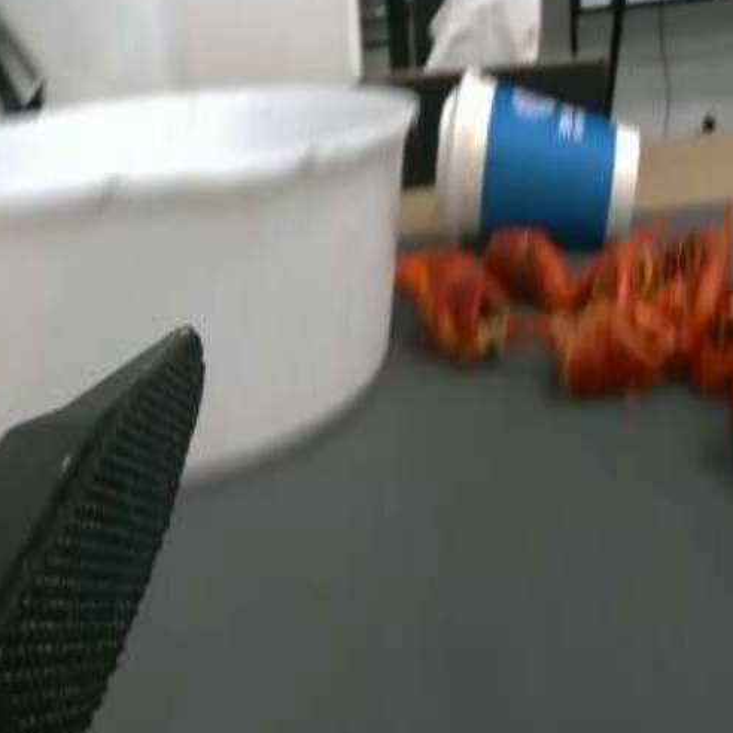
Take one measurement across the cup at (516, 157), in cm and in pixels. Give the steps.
Actual size ≈ 12.7 cm
Edges: (438, 149), (638, 170)
Apparent size = √((638 − 438)² + (170 − 149)²) = 201 px
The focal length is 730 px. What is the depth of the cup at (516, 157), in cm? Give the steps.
Depth = focal length × actual size ÷ apparent size = 730 × 12.7 ÷ 201 = 46.1 cm
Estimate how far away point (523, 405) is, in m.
0.311
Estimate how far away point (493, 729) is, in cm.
17.9
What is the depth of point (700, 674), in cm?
18.9
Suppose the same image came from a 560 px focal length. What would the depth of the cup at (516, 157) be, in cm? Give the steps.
Depth = focal length × actual size ÷ apparent size = 560 × 12.7 ÷ 201 = 35.4 cm
